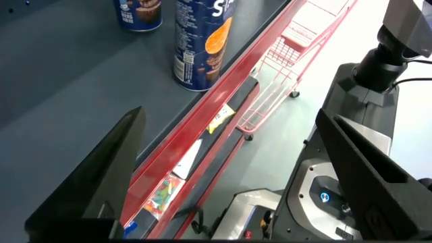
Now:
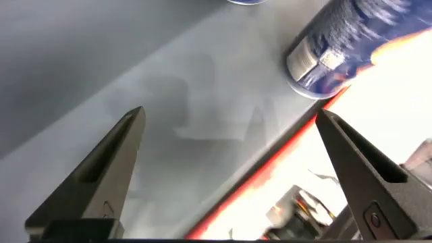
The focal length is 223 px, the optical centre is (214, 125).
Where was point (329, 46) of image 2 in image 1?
[182, 50]
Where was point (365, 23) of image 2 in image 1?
[186, 30]
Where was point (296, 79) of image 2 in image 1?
[182, 79]
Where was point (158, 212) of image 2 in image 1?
hidden
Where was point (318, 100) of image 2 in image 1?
[203, 93]
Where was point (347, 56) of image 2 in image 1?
[192, 52]
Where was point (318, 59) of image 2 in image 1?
[183, 60]
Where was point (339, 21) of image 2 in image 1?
[178, 33]
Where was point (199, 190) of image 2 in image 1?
hidden
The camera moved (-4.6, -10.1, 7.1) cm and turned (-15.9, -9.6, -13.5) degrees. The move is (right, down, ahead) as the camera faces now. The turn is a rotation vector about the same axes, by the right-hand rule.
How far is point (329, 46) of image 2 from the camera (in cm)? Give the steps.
In image 1: (182, 50)
Lens distortion: small
Without the rotation = (182, 50) rotated by (15.9, 9.6, 13.5) degrees = (247, -29)
Parallax in x = 247 - 329 = -82 px
Pixels from centre = 247 - 214 = 33 px
Depth = (focal length * move right - pixels from centre * move ahead) / parallax = (223 * (-4.6) - 33 * 7.1) / (-82) = (-1025.8 - 234.3) / (-82) = -1260.1 / (-82) = 15.4 cm
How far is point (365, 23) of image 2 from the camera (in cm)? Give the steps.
In image 1: (186, 30)
Lens distortion: small
Without the rotation = (186, 30) rotated by (15.9, 9.6, 13.5) degrees = (257, -55)
Parallax in x = 257 - 365 = -108 px
Pixels from centre = 257 - 214 = 43 px
Depth = (focal length * move right - pixels from centre * move ahead) / parallax = (223 * (-4.6) - 43 * 7.1) / (-108) = (-1025.8 - 305.3) / (-108) = -1331.1 / (-108) = 12.3 cm
